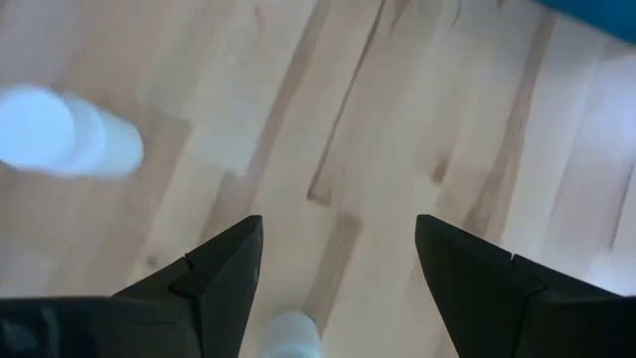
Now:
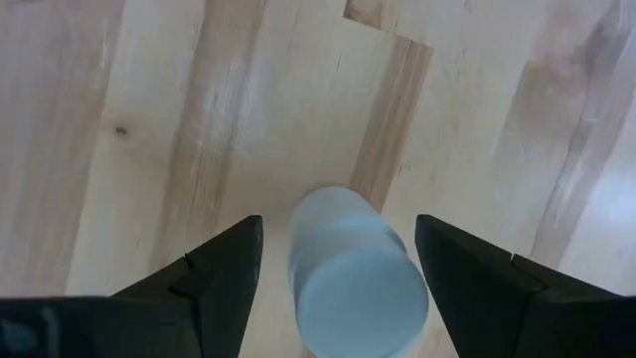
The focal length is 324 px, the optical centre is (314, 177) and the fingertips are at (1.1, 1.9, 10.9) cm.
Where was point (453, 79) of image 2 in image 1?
[377, 238]
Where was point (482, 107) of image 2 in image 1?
[396, 259]
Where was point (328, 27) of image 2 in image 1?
[296, 204]
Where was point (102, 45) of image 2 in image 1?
[150, 206]
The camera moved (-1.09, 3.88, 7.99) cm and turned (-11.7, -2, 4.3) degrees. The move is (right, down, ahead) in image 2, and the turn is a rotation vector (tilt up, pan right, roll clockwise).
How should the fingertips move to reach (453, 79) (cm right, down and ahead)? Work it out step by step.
Match in image 1: (377, 238)
Lens distortion: small
Without the rotation = (377, 238) rotated by (11.7, 2, -4.3) degrees = (390, 166)
Shift in y = 166 - 79 = 87 px
Pixels from centre = 166 - 177 = -11 px
Depth = (focal length × move down - pixels from centre × move ahead) / shift = (324 × 3.88 - (-11) × 7.99) / 87 = (1257.12 - (-87.89)) / 87 = 1345.01 / 87 = 15.5 cm
Right of the camera = (x - centre x) × depth / focal length = (453 - 314) × 15.5 / 324 = 6.6 cm
Down from the camera = (y - centre y) × depth / focal length = (79 - 177) × 15.5 / 324 = -4.7 cm
Offset = (right, down, depth) - fingertips = (6.6, -4.7, 15.5) - (1.1, 1.9, 10.9) = (5.5, -6.6, 4.6) cm
Between the fingers? no
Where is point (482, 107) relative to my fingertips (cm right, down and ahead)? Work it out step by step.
Match in image 1: (396, 259)
Lens distortion: small
Without the rotation = (396, 259) rotated by (11.7, 2, -4.3) degrees = (409, 185)
Shift in y = 185 - 107 = 78 px
Pixels from centre = 185 - 177 = 8 px
Depth = (focal length × move down - pixels from centre × move ahead) / shift = (324 × 3.88 - 8 × 7.99) / 78 = (1257.12 - 63.92) / 78 = 1193.2 / 78 = 15.3 cm
Right of the camera = (x - centre x) × depth / focal length = (482 - 314) × 15.3 / 324 = 7.9 cm
Down from the camera = (y - centre y) × depth / focal length = (107 - 177) × 15.3 / 324 = -3.3 cm
Offset = (right, down, depth) - fingertips = (7.9, -3.3, 15.3) - (1.1, 1.9, 10.9) = (6.8, -5.2, 4.4) cm
Between the fingers? no
